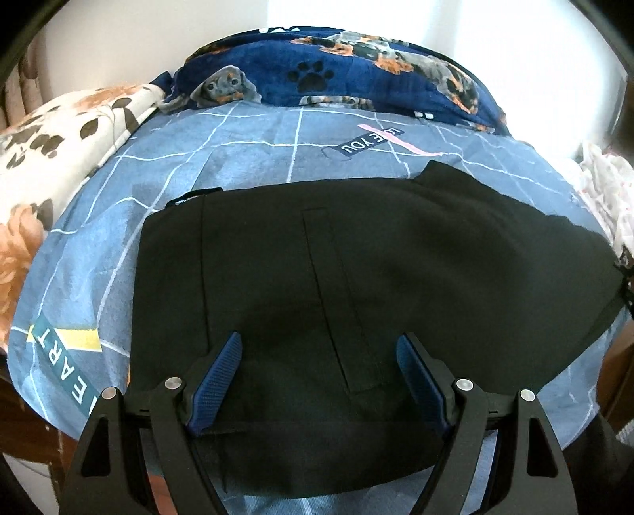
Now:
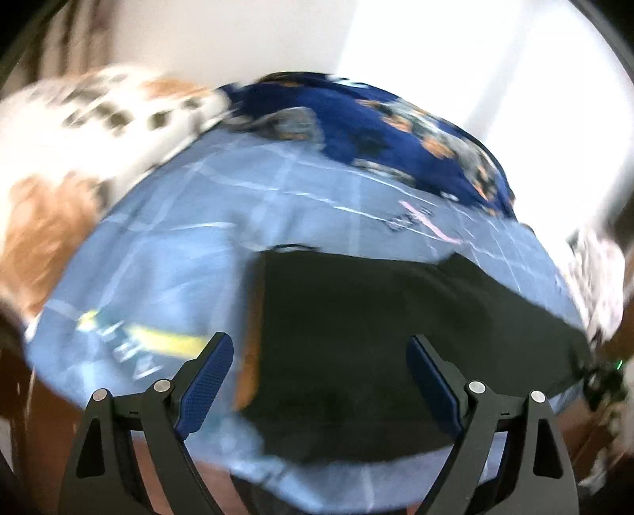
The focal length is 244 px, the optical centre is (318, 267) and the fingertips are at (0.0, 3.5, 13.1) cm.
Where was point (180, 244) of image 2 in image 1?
[94, 231]
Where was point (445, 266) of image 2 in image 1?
[423, 177]
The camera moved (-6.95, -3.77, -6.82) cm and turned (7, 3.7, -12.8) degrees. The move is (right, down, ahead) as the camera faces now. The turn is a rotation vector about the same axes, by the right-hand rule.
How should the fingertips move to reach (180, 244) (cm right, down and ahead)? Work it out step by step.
Same point in image 1: (94, 231)
Lens distortion: too large to triangulate
Estimated depth ~ 21.2 cm
Right of the camera ~ -13.5 cm
Down from the camera ~ -2.2 cm
From the fingertips = (right, down, depth) - fingertips = (-13.5, -2.2, 21.2) - (0.0, 3.5, 13.1) = (-13.5, -5.7, 8.1) cm
Would the fingertips close on that exact spot? no
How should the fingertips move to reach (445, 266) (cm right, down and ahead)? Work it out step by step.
Same point in image 1: (423, 177)
Lens distortion: too large to triangulate
Estimated depth ~ 30.8 cm
Right of the camera ~ 17.8 cm
Down from the camera ~ -0.1 cm
From the fingertips = (right, down, depth) - fingertips = (17.8, -0.1, 30.8) - (0.0, 3.5, 13.1) = (17.8, -3.6, 17.7) cm
Would the fingertips close on that exact spot? no
